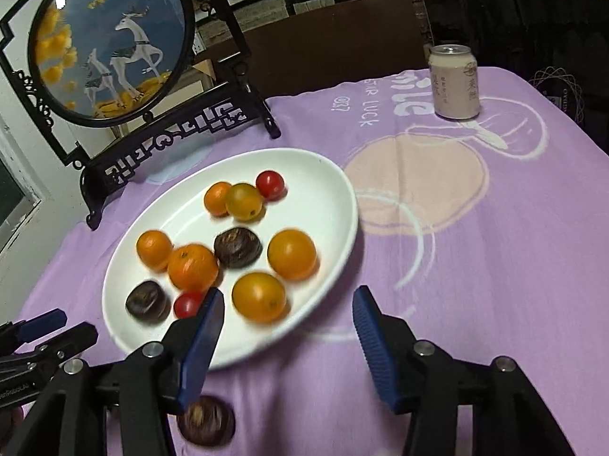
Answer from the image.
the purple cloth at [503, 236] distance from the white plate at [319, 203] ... 16.3 centimeters
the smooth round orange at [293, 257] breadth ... 3.5 centimeters
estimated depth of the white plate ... 26.6 centimeters
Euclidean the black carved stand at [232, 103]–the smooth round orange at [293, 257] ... 35.9 centimeters
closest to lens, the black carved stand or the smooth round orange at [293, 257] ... the smooth round orange
